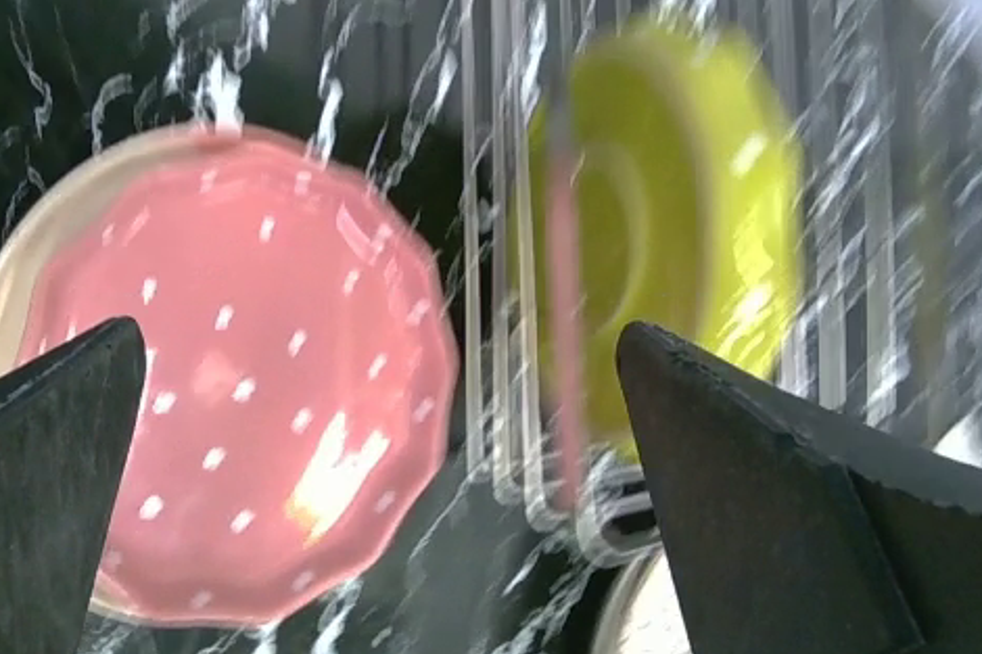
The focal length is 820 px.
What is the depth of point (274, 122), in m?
0.381
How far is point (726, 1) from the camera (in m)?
0.568
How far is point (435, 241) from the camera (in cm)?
42.7
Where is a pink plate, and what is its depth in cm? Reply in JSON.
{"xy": [281, 291], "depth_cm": 35.9}
